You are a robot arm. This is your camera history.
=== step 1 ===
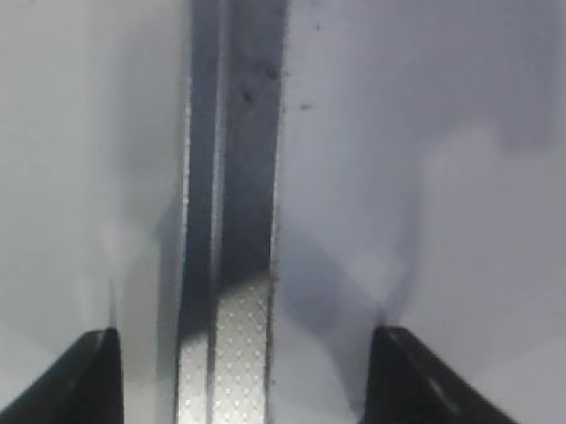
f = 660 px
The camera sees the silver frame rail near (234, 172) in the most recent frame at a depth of twelve centimetres.
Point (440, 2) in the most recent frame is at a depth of twelve centimetres.
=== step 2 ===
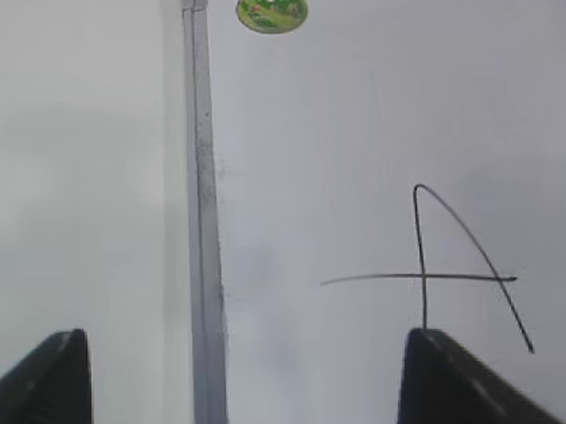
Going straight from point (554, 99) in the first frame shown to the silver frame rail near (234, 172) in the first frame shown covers six centimetres.
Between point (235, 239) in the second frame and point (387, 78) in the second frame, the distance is seventeen centimetres.
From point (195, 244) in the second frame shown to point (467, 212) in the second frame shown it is seventeen centimetres.
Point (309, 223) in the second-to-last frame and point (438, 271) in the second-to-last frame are three centimetres apart.
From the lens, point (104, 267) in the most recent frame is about thirty-eight centimetres away.
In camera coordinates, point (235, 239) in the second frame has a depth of forty centimetres.
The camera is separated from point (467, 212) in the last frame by forty-two centimetres.
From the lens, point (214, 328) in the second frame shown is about thirty-seven centimetres away.
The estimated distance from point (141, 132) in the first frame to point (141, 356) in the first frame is four centimetres.
